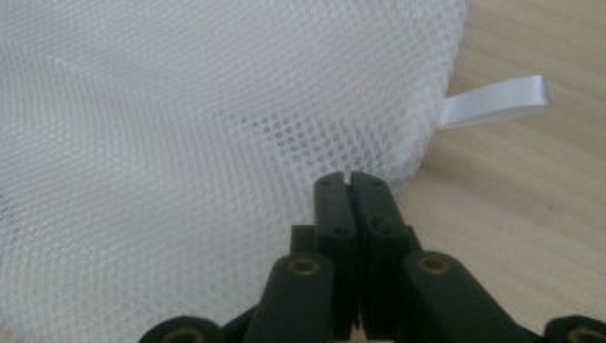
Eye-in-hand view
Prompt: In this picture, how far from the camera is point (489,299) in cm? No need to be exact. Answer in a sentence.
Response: I'd estimate 6 cm.

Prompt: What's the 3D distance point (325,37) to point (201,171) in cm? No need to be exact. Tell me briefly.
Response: About 8 cm, straight-line.

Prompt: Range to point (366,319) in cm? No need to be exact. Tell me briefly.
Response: 8 cm or so.

